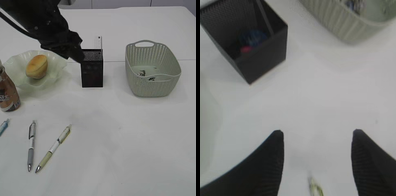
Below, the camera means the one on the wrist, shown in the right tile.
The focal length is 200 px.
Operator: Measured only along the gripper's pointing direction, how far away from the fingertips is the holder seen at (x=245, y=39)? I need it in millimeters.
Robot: 187 mm
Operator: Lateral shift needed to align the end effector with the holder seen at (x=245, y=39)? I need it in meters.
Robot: left: 0.100 m
